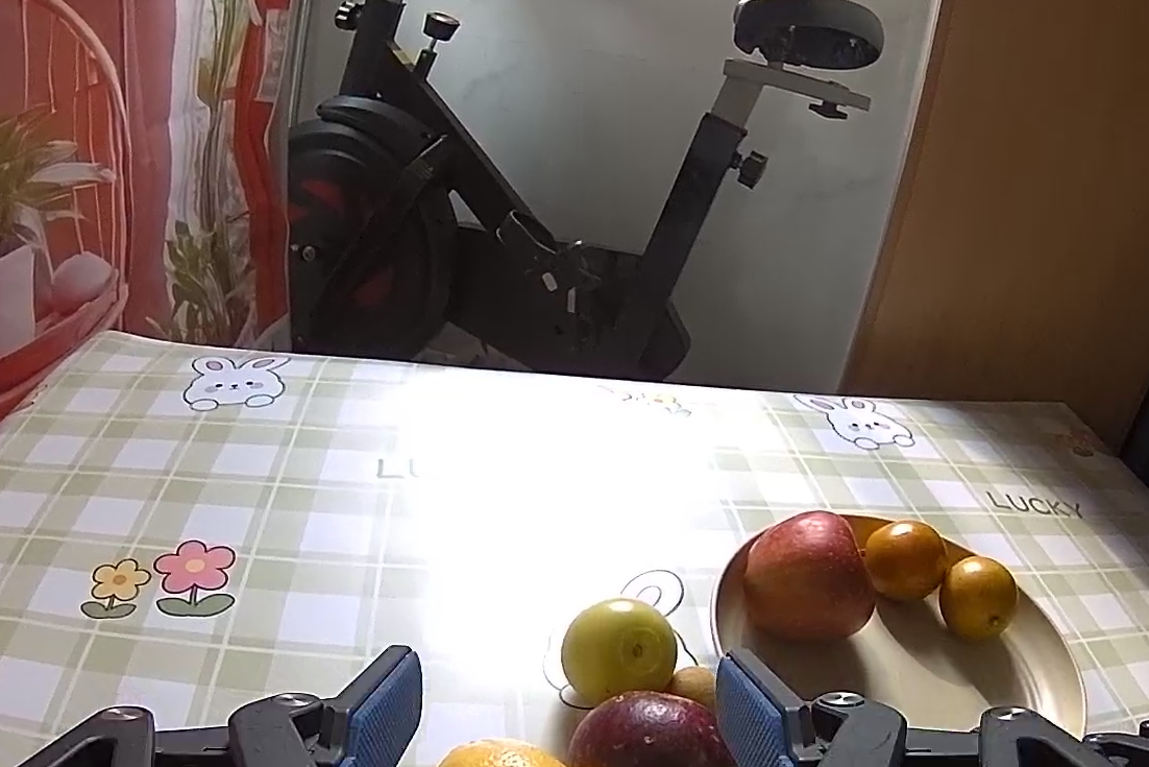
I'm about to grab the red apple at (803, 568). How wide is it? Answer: 6 cm.
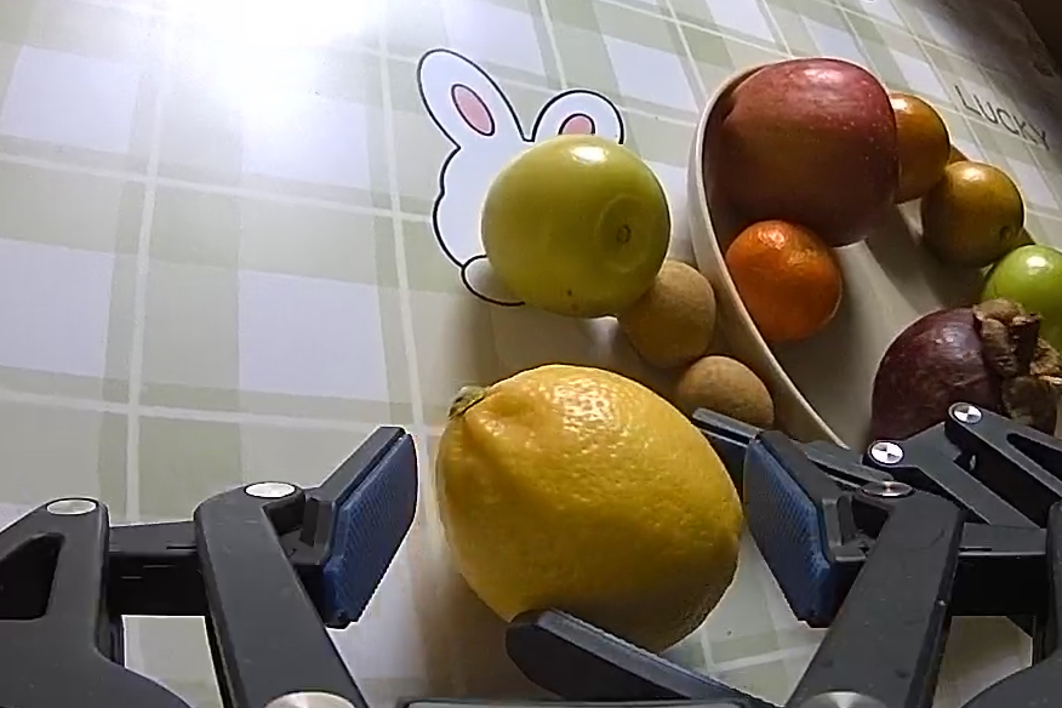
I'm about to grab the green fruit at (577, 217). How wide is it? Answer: 5 cm.
